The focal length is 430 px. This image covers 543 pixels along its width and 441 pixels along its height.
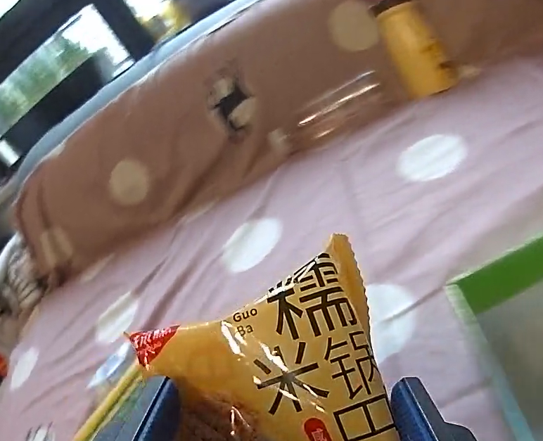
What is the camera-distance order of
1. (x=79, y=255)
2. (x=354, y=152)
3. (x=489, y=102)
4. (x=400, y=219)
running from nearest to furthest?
(x=400, y=219)
(x=489, y=102)
(x=354, y=152)
(x=79, y=255)

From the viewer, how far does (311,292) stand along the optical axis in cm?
11.1

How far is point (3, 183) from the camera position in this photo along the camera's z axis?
1.249 metres

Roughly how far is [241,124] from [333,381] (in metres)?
0.534

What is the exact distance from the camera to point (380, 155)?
456 millimetres

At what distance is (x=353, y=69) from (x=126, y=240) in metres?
0.419

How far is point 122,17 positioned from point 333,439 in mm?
1271

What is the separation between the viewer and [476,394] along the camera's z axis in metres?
0.221

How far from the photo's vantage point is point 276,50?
22.22 inches

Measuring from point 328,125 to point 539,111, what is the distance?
26.6 cm

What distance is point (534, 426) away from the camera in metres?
0.186

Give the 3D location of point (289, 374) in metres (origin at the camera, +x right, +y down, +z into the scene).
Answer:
(0.004, 0.038, 0.102)

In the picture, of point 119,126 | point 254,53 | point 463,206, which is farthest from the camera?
point 119,126

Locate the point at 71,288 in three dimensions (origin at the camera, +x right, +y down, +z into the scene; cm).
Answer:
(-32.5, 10.2, 64.5)

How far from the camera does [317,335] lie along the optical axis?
4.15 inches

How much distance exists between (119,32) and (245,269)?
1.002m

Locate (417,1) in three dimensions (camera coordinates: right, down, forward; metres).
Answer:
(0.186, -0.293, 0.496)

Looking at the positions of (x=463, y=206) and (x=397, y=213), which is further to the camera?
(x=397, y=213)

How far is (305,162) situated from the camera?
529mm

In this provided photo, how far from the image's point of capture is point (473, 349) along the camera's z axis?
0.801 feet

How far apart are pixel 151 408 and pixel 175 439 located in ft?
0.082

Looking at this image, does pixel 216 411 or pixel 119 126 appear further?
pixel 119 126

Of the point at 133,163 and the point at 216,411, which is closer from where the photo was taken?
the point at 216,411
